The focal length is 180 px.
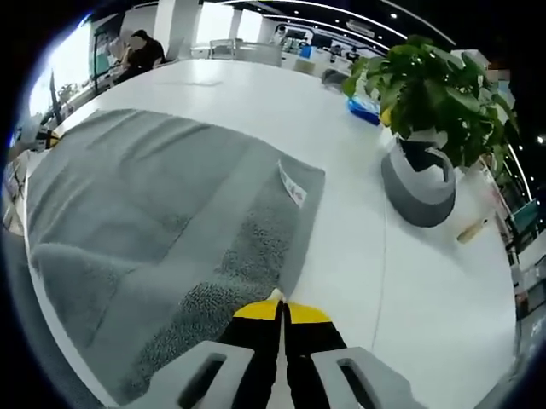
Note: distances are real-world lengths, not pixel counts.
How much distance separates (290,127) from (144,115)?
0.857 feet

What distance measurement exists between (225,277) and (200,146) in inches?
6.14

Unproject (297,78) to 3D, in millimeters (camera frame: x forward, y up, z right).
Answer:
(586, 567, 74)

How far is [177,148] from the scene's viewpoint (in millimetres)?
181

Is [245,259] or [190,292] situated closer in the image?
[190,292]

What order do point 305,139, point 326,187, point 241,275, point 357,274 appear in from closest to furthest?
1. point 241,275
2. point 357,274
3. point 326,187
4. point 305,139

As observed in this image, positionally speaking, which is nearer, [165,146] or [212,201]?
[212,201]

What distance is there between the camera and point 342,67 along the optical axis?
1.972 meters

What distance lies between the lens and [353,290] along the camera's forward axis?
0.136 m

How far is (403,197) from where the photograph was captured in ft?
0.640

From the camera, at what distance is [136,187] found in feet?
0.463

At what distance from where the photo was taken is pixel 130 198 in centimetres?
13.3

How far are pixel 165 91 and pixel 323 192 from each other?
19.27 inches

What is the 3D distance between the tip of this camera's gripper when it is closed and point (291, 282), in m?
0.006

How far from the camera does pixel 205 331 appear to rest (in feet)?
0.307

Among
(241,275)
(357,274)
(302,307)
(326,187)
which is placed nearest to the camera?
(302,307)

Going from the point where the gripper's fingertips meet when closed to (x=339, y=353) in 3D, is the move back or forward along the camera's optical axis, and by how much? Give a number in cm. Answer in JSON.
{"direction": "back", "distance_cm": 7.4}

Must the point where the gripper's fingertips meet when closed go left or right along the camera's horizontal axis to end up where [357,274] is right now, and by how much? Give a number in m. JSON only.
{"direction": "right", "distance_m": 0.058}

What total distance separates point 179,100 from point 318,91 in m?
0.449

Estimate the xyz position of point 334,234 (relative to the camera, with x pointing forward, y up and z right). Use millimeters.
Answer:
(166, -18, 53)

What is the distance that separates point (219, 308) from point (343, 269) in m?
0.105

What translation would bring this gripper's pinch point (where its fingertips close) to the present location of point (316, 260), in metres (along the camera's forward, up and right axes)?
(0.019, 0.018, 0.020)

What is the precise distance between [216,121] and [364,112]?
411 mm

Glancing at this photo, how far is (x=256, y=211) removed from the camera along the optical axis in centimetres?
15.2

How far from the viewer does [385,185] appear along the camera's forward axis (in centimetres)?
23.3

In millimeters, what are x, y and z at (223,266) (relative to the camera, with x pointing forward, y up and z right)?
(122, -36, -40)

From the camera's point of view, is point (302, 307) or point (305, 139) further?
point (305, 139)
